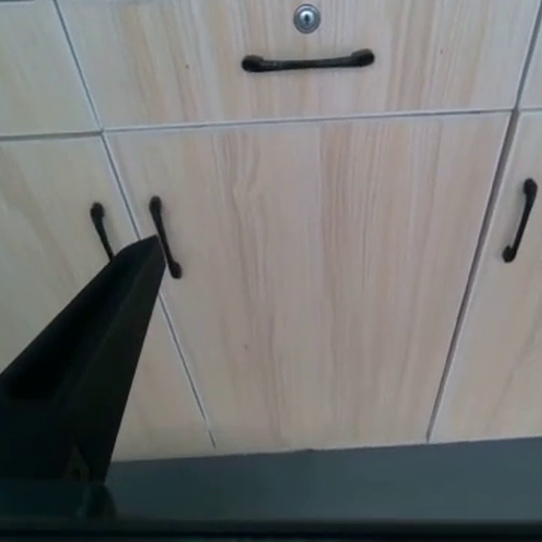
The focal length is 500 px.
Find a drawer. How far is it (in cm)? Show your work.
Pixel: (161, 47)
Endpoints: (82, 63), (521, 63)
Apparent span = 521 − 82 = 439 px
Actual span ≈ 44.1 cm
Distance from the camera = focal length × actual span ÷ apparent span = 500 × 44.1 ÷ 439 = 50.2 cm
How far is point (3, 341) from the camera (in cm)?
80.3
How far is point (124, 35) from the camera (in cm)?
45.3
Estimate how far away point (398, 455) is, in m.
1.088
